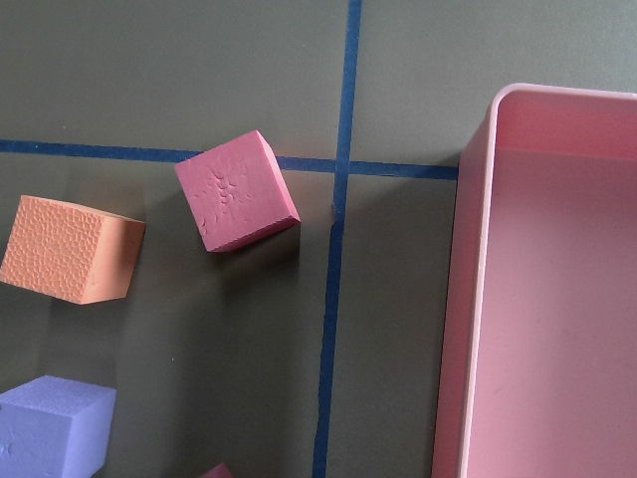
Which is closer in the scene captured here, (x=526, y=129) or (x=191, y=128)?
(x=526, y=129)

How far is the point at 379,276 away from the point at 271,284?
0.083 meters

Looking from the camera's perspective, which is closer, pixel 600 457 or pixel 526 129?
pixel 526 129

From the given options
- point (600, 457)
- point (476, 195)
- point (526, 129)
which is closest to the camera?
point (476, 195)

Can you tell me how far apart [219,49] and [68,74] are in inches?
4.90

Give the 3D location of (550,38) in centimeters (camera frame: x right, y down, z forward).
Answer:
(17.4, -15.0, 34.6)

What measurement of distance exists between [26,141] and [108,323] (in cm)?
16.1

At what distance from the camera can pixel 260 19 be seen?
360mm

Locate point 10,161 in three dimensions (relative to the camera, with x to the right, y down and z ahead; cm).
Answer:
(-24.9, -6.1, 36.9)

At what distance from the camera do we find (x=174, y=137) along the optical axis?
0.362 m

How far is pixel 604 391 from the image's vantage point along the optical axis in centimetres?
33.4

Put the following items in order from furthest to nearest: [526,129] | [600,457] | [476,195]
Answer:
[600,457], [526,129], [476,195]

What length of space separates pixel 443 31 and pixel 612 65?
128 mm

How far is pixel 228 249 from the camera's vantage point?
33.2 centimetres

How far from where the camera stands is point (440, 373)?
13.48 inches

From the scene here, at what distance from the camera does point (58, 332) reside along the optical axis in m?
0.363

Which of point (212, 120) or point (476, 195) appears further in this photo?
point (212, 120)

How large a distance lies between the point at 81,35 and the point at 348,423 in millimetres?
371

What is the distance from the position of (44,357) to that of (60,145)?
0.168 metres

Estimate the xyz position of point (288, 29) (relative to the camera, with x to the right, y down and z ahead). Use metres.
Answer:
(-0.025, -0.162, 0.359)

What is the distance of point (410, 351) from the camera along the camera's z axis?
346 mm

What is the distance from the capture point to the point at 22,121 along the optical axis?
370 mm

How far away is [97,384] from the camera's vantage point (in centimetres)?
36.0
